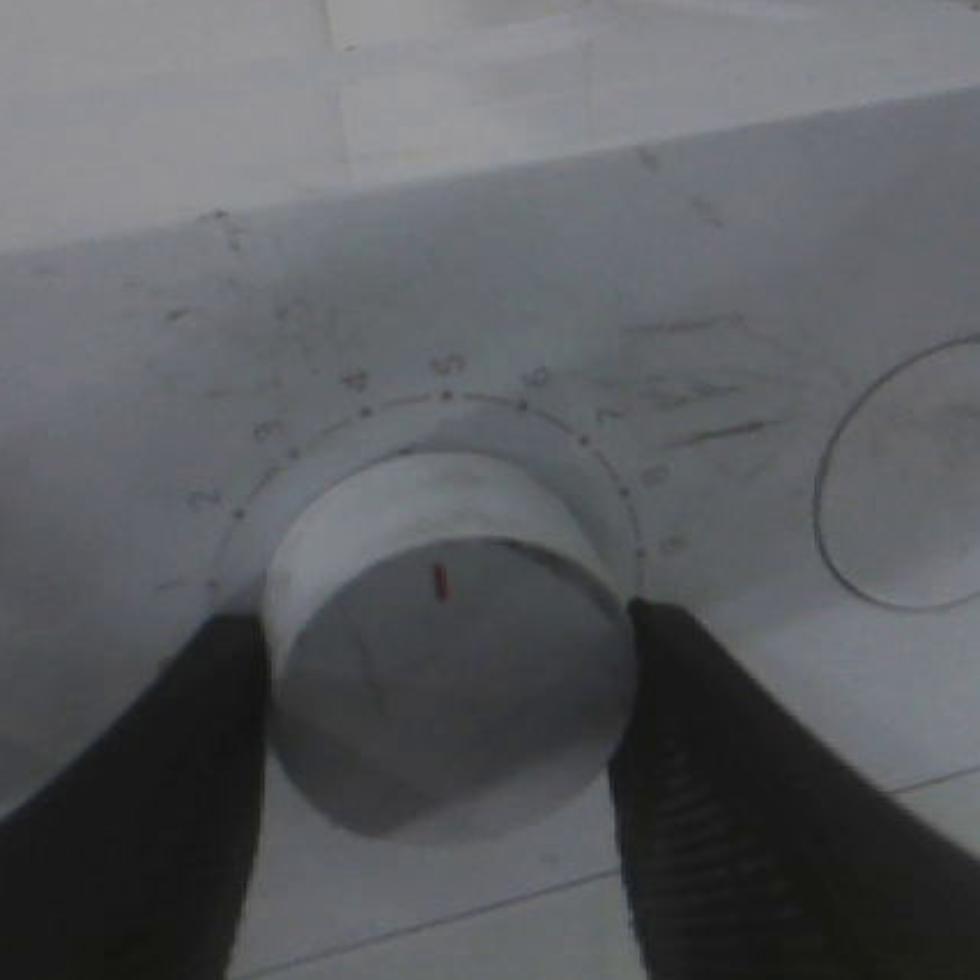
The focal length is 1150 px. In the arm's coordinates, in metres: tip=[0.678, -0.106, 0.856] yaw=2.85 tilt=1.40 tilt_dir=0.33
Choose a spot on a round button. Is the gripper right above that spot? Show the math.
Round button: at (953, 470)
Where the gripper would land: (437, 697)
Offset right in the picture ≈ -0.014 m (as if seen from straight overhead; perspective puts the point's pixel right of the landing spot)
Offset up in the picture ≈ 0.002 m
Picture right, in the arm's axes = (cos(yaw), sin(yaw)) = (cos(2.85), sin(2.85)) = (-0.958, 0.287)
Picture up, in the arm's axes = (-sin(yaw), cos(yaw)) = (-0.287, -0.958)
Move = offset right × picture right + offset up × picture up = -0.014 × (-0.958, 0.287) + 0.002 × (-0.287, -0.958) = (0.013, -0.006) m
Target = tip + move = (0.678, -0.106) + (0.013, -0.006) = (0.691, -0.112) m
Length of the move = √(0.013² + (-0.006)²) = 0.014 m
Lined up (within 0.02 m)? 0.014 < 0.02, so yes
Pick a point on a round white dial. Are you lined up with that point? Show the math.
Round white dial: at (458, 718)
Where the gripper would land: (437, 697)
Offset right in the picture ≈ 0.005 m
Offset up in the picture ≈ 0.010 m
Picture right, in the arm's axes = (cos(yaw), sin(yaw)) = (cos(2.85), sin(2.85)) = (-0.958, 0.287)
Picture up, in the arm's axes = (-sin(yaw), cos(yaw)) = (-0.287, -0.958)
Move = offset right × picture right + offset up × picture up = 0.005 × (-0.958, 0.287) + 0.010 × (-0.287, -0.958) = (-0.008, -0.008) m
Target = tip + move = (0.678, -0.106) + (-0.008, -0.008) = (0.670, -0.114) m
Length of the move = √((-0.008)² + (-0.008)²) = 0.011 m
Lined up (within 0.02 m)? 0.011 < 0.02, so yes
